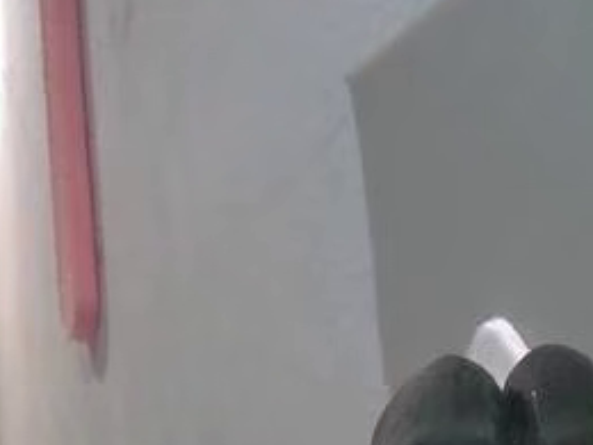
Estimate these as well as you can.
The spot at pixel column 338, row 249 closer than the spot at pixel column 434, row 322?
No.
Distance between the spot at pixel column 153, row 76 and the spot at pixel column 176, row 12 please
(in cm)
4.4 centimetres.
Tell me how far it is between the spot at pixel column 338, row 249 and the spot at pixel column 329, row 332. (in cm)
2.2 centimetres.
How far off is the spot at pixel column 119, row 247 from whoever took this picture? (in cm)
50.9 centimetres.
closer one? the spot at pixel column 176, row 12 / the spot at pixel column 329, row 332
The spot at pixel column 329, row 332.
I want to know how far the spot at pixel column 156, row 245 is from the camera. (in cm)
42.9 centimetres.
